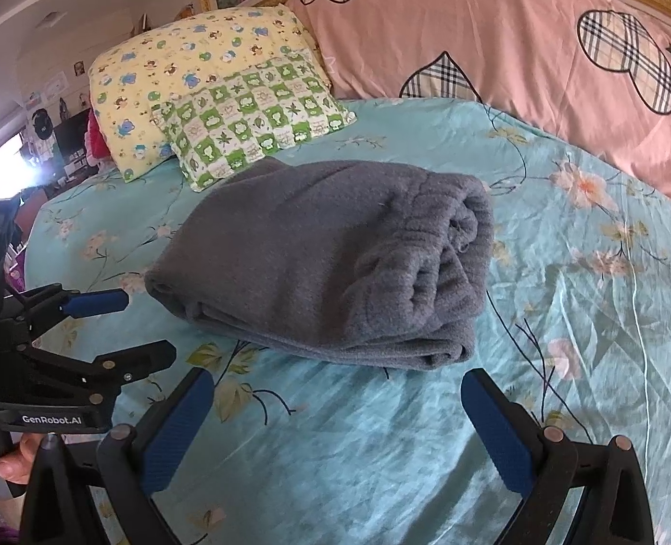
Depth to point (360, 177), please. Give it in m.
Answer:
0.156 m from the camera.
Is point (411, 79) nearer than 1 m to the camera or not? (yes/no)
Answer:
yes
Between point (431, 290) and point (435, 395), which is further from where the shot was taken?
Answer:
Point (435, 395) is farther.
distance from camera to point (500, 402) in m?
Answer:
0.078 m from the camera.
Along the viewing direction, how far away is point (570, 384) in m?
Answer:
Looks like 0.128 m.
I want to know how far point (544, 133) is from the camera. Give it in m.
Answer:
Around 0.345 m.
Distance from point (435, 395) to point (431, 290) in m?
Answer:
Around 0.071 m.
